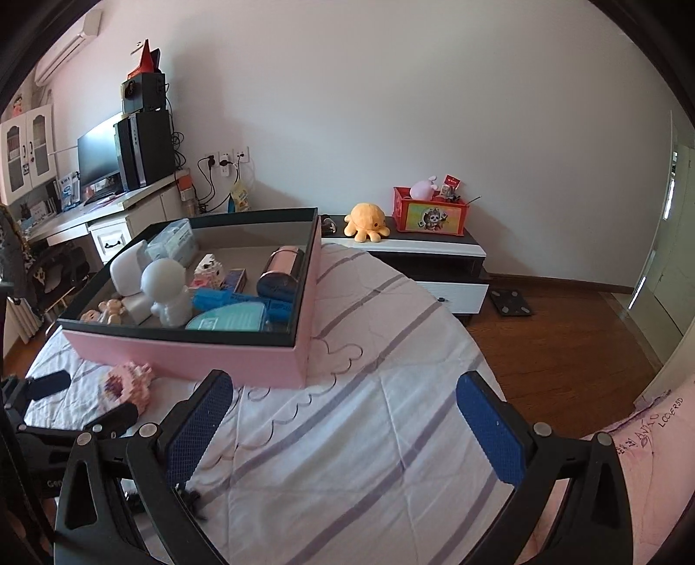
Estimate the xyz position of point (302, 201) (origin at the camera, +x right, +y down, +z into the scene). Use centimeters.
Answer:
(-20.4, -49.7, 130.8)

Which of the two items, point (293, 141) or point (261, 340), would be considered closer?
point (261, 340)

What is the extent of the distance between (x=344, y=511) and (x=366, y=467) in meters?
0.033

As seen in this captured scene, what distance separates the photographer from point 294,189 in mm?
1269

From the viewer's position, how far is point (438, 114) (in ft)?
3.329

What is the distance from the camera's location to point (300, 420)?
0.172 metres

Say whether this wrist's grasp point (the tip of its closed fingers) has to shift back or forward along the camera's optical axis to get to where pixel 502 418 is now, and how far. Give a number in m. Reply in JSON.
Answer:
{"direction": "back", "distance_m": 0.058}

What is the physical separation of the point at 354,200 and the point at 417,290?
1123 mm

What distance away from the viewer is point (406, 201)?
1091 mm

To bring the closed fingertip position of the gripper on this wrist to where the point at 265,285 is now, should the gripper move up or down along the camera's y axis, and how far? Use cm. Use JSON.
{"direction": "up", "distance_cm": 4.8}

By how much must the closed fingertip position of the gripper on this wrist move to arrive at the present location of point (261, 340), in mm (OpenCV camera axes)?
(-53, -9, 37)

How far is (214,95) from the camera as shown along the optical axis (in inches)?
37.04

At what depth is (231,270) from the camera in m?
0.293

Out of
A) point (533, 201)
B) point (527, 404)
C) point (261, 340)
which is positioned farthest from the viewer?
point (533, 201)

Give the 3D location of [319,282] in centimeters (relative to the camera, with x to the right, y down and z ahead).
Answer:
(-2.5, -1.8, 30.4)

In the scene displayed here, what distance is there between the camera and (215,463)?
5.54 inches

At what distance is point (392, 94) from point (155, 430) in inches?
54.25

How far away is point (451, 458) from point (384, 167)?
4.259 ft

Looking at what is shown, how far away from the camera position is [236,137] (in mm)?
1092

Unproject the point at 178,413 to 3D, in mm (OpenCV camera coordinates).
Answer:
(-56, 39, 73)

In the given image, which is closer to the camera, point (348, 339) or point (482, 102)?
point (348, 339)

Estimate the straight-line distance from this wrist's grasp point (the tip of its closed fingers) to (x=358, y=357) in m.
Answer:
0.090

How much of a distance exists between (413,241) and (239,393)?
1.042m

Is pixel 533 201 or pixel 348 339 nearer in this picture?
pixel 348 339

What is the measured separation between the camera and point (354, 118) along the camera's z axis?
1.054 m

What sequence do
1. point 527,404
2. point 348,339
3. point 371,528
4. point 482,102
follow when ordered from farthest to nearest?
1. point 482,102
2. point 527,404
3. point 348,339
4. point 371,528

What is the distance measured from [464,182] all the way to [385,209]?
0.457 metres
